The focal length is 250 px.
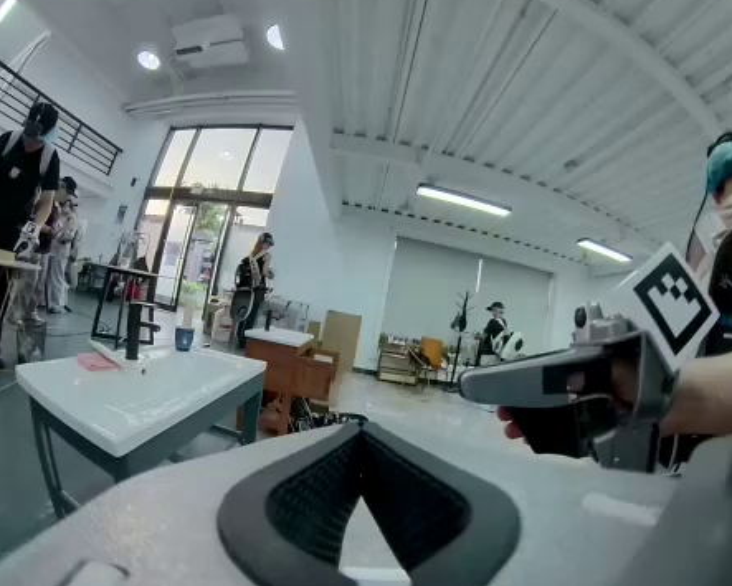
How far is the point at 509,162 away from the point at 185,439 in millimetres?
3163

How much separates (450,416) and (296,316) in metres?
2.611

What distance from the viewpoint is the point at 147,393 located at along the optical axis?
1.439 ft

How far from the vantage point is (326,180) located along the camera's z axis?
3.065 metres

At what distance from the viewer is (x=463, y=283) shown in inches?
174.63

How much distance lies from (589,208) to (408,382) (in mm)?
3608

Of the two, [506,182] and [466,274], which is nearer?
[506,182]

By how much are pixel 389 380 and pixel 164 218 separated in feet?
18.453

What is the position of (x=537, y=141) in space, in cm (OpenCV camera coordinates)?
(157.3, -141.0, 183.9)

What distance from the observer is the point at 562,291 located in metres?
4.449

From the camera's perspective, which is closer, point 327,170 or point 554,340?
point 327,170

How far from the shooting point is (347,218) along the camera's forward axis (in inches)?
169.54

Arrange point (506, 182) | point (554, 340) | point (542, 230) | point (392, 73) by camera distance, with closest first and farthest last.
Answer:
point (392, 73) → point (506, 182) → point (542, 230) → point (554, 340)

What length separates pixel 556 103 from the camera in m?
1.374

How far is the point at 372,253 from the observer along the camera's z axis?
14.129ft

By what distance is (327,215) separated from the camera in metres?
4.287

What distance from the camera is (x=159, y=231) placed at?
440.2 cm

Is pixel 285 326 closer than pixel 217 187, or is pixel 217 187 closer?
pixel 285 326

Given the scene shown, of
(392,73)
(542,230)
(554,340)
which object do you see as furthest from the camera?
(554,340)

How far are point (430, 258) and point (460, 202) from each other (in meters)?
1.755

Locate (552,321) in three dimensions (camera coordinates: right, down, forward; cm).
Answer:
(379.8, 54.8, 438.0)

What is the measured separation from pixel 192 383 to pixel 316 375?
1116 millimetres

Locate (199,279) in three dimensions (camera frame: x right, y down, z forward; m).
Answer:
(-3.340, -0.285, 4.465)
